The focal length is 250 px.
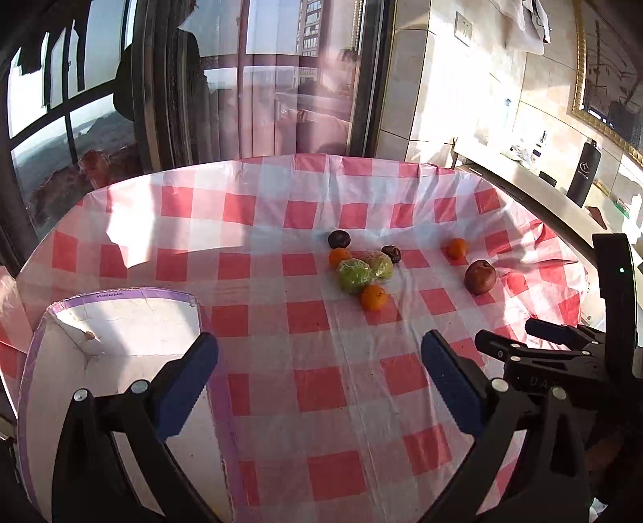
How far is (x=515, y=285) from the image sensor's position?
406 millimetres

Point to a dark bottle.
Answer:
(584, 173)

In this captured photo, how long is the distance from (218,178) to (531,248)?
59.1cm

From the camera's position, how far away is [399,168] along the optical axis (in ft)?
1.432

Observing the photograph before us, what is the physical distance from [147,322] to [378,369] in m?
0.294

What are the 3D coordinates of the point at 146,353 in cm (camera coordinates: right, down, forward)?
(-23.9, 12.2, 26.4)

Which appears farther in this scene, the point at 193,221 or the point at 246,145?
the point at 246,145

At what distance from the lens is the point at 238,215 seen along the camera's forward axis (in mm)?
407

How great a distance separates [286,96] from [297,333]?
578mm

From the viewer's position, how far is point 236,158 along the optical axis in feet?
1.990

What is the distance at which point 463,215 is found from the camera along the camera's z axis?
49.1 centimetres

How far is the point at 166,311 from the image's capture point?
0.750ft

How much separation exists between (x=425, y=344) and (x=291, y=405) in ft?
0.693

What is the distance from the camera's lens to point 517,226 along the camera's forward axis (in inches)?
15.18

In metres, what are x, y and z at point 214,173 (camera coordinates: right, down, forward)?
(-0.169, -0.147, 0.352)

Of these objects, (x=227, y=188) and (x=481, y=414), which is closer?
(x=481, y=414)

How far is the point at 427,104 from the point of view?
464 mm

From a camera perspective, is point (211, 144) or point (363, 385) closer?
point (363, 385)
